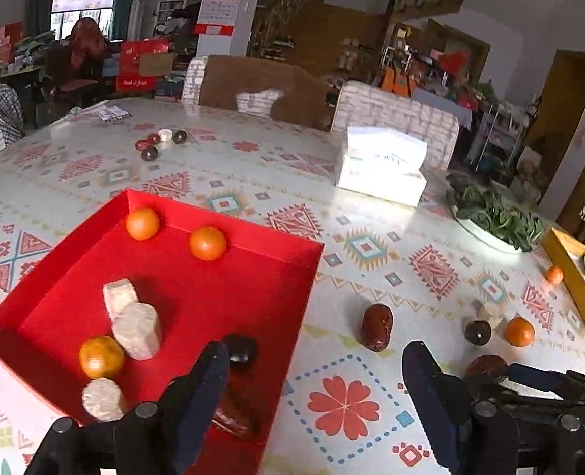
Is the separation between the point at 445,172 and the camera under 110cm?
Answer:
yes
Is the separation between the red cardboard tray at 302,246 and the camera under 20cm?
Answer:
no
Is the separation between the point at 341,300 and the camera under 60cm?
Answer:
yes
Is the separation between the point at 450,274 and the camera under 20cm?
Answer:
no
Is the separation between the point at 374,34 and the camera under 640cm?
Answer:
yes
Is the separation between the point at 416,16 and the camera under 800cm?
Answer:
yes
